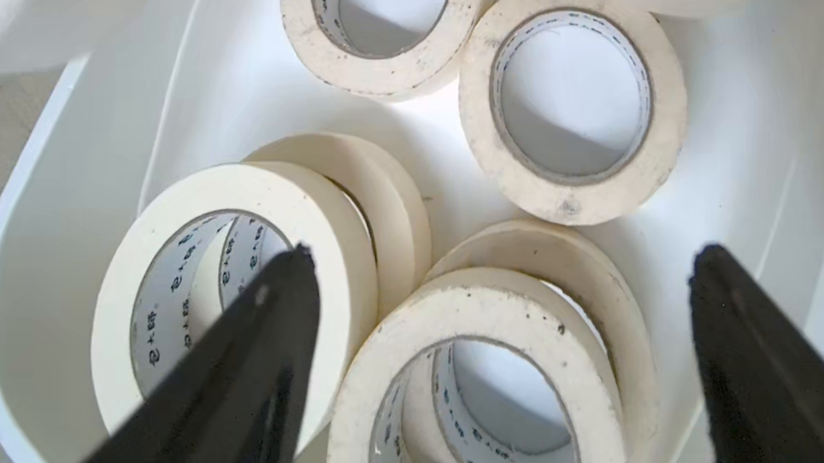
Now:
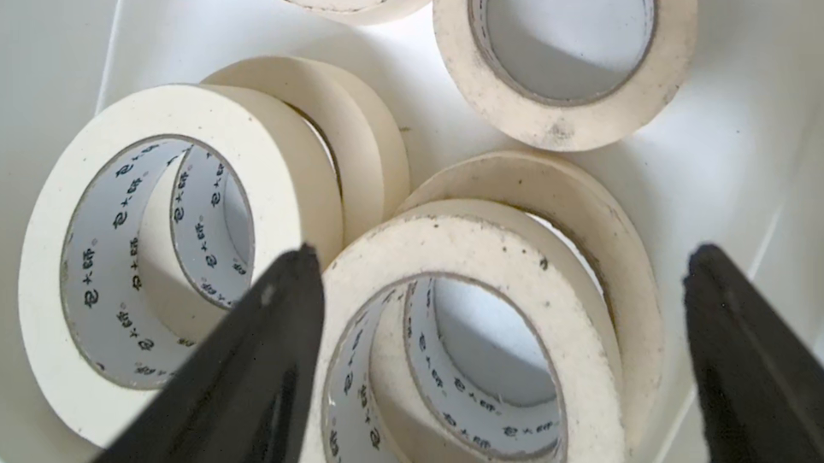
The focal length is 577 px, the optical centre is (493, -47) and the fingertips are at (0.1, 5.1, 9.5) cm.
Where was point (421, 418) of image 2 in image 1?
out of view
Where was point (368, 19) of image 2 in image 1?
[398, 99]
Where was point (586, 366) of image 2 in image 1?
[598, 418]
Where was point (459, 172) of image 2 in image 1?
[481, 242]
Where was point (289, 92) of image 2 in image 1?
[330, 168]
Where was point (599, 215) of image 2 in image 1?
[603, 283]
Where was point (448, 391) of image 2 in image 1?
[468, 441]
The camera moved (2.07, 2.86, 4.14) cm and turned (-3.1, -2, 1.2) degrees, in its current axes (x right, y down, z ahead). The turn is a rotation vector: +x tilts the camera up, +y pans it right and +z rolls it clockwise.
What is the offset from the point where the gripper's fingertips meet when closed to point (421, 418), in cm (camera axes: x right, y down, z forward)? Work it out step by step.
In image 1: out of view, so can't triangulate
Depth ≈ 21.7 cm
Right of the camera ≈ -2.7 cm
Down from the camera ≈ 16.3 cm
Offset = (right, down, depth) - fingertips = (-2.7, 16.3, 21.7) - (0.1, 5.1, 9.5) = (-2.8, 11.2, 12.2) cm
Between the fingers? no
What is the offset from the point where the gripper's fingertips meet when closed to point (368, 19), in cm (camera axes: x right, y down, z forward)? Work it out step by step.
In image 1: (398, 99)
Lens distortion: small
Without the rotation = (398, 99) rotated by (3.1, 2, -1.2) degrees = (422, 67)
Shift in x = 422 - 368 = 54 px
Pixels from centre = 422 - 493 = -71 px
Depth = (focal length · move right - pixels from centre · move ahead) / shift = (577 · 2.07 - (-71) · 4.14) / 54 = (1194.39 - (-293.94)) / 54 = 1488.33 / 54 = 27.6 cm
Right of the camera ≈ -5.9 cm
Down from the camera ≈ 2.9 cm
Offset = (right, down, depth) - fingertips = (-5.9, 2.9, 27.6) - (0.1, 5.1, 9.5) = (-6.0, -2.2, 18.1) cm
Between the fingers? no
